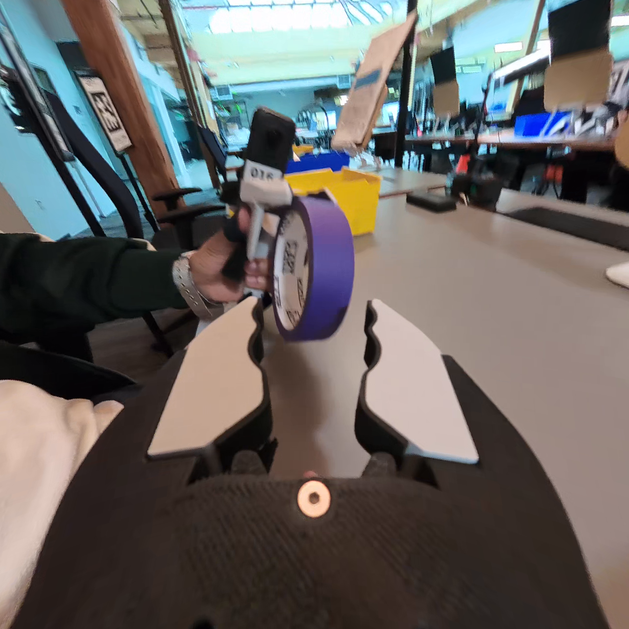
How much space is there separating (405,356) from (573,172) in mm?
2695

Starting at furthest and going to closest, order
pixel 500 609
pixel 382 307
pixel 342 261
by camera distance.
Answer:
pixel 342 261
pixel 382 307
pixel 500 609

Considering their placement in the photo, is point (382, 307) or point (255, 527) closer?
point (255, 527)

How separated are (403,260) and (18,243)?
19.25 inches

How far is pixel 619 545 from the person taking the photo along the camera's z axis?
13.8 cm

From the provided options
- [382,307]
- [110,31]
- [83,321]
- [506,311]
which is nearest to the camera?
[382,307]

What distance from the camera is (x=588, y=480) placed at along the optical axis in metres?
0.163

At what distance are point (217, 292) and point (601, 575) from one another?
33.6cm

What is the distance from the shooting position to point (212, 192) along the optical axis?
474.9 cm

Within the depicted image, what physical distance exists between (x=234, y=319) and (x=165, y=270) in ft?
0.873

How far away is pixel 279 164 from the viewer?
288 mm

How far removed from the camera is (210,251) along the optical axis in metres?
0.265

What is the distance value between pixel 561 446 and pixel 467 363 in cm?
8.4

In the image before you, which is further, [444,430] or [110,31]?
[110,31]

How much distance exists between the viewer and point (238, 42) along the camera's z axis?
5.004 meters

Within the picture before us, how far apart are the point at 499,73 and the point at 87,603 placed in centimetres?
256.6

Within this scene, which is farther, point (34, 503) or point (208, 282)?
point (208, 282)

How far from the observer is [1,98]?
9.653ft

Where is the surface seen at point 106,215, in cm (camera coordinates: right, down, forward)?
(-332.4, -158.7, 428.6)

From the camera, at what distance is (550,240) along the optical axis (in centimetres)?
44.3

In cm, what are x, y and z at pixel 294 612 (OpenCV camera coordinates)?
(-0.3, 4.3, 3.8)

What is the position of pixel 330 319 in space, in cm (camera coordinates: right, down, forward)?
(1.0, 0.3, 16.1)

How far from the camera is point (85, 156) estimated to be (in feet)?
2.720
